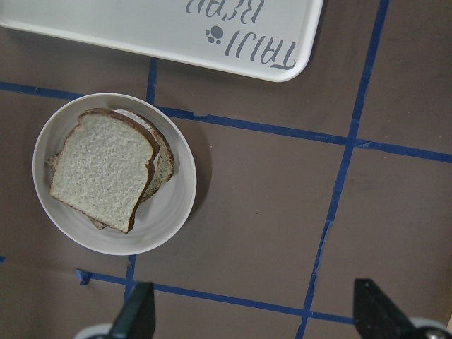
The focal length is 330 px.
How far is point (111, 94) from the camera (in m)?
0.37
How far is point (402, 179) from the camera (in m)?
0.40
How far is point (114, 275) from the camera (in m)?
0.45
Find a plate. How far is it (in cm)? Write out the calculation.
Position in the image: (162, 215)
Edges: (32, 174), (195, 174)
Apparent span = 195 - 32 = 163 px
True span ~ 19.8 cm
Distance from the camera = focal length * true span / apparent span = 330 * 19.8 / 163 = 40.1 cm
